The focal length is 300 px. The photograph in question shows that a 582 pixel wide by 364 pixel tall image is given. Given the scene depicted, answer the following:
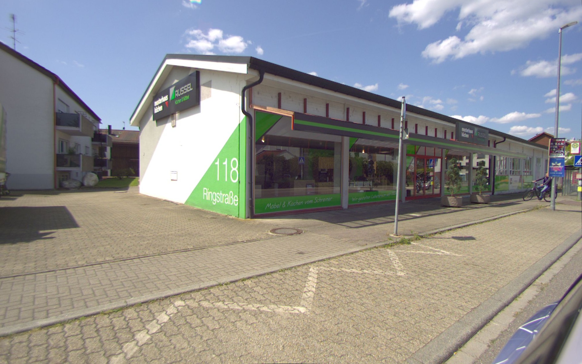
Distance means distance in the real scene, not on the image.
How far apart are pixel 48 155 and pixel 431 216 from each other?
23480 mm

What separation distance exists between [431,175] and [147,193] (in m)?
16.4

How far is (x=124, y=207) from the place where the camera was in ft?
37.8

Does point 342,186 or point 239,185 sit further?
point 342,186

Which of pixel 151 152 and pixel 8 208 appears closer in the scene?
pixel 8 208

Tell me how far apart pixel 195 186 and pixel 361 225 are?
6761mm

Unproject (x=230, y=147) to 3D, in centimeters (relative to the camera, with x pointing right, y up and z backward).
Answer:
(-177, 92, -946)

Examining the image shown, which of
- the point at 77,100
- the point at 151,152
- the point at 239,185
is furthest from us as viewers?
the point at 77,100

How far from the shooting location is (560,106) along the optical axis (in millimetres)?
13762

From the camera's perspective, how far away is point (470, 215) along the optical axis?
9978mm

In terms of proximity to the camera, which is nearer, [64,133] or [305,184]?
[305,184]

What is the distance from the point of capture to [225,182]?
9.78 metres

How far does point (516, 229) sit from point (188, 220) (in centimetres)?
919

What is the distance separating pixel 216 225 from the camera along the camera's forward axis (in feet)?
25.3

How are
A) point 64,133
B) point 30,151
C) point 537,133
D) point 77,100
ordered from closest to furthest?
1. point 30,151
2. point 64,133
3. point 77,100
4. point 537,133

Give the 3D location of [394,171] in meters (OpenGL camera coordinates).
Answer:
(5.33, 0.35, -14.90)

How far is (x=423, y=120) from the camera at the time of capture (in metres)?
15.7

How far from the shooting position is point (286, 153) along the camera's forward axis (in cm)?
1750

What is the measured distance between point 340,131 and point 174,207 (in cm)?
691

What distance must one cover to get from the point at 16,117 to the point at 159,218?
18205mm

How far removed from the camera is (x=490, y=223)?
910 centimetres

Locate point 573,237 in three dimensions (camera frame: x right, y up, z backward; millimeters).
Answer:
(7142, -1420, -7518)

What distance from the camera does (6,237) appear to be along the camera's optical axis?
5.88 meters
